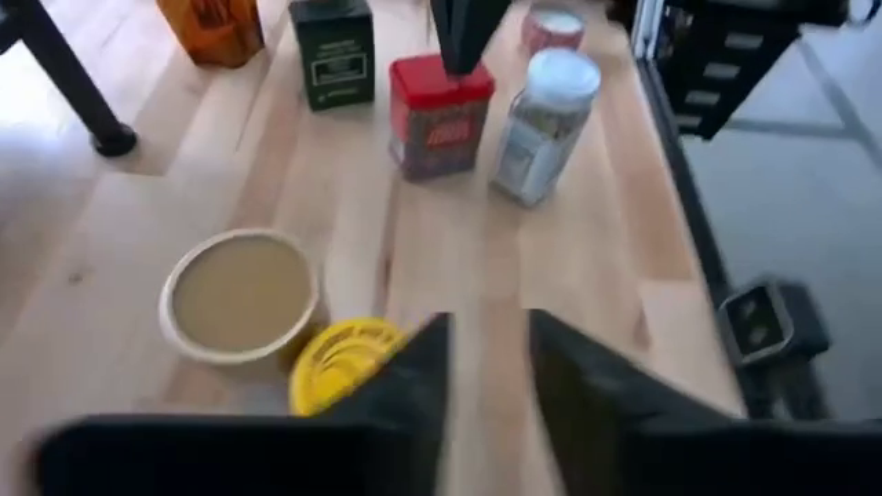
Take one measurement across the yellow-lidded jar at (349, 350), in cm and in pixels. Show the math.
Physical size ≈ 4.5 cm
Edges: (289, 401), (387, 320)
Apparent size = √((387 − 289)² + (401 − 320)²) = 127 px
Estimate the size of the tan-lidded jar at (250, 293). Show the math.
Physical size ≈ 5.7 cm
Edges: (198, 361), (293, 240)
Apparent size = √((293 − 198)² + (361 − 240)²) = 154 px
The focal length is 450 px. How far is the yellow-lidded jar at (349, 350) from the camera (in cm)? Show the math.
Distance = focal length × physical size / apparent size = 450 × 4.5 / 127 = 15.9 cm
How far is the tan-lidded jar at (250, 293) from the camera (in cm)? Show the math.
Distance = focal length × physical size / apparent size = 450 × 5.7 / 154 = 16.7 cm
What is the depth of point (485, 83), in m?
0.295
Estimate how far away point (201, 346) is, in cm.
15.6
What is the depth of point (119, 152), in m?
0.331
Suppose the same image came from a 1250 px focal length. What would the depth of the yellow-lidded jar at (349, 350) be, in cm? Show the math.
Distance = focal length × physical size / apparent size = 1250 × 4.5 / 127 = 44.3 cm
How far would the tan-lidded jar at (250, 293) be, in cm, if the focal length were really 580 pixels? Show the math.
Distance = focal length × physical size / apparent size = 580 × 5.7 / 154 = 21.5 cm
